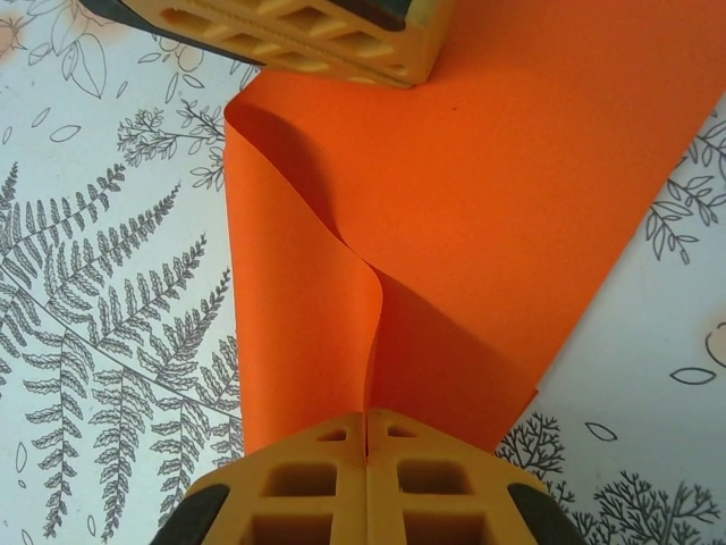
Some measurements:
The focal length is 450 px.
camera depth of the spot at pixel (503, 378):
4 inches
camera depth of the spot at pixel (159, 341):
5 inches
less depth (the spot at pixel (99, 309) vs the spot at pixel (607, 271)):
the spot at pixel (607, 271)
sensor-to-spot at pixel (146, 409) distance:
5 inches
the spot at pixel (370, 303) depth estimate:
4 inches
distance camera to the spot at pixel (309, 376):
4 inches
